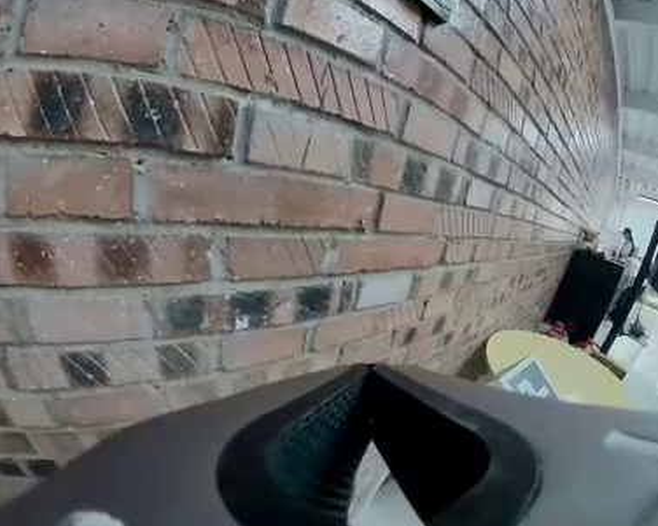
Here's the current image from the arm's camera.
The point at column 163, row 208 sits 203 millimetres from the camera.
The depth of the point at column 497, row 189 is 476 millimetres.
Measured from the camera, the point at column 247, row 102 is 198 millimetres away.
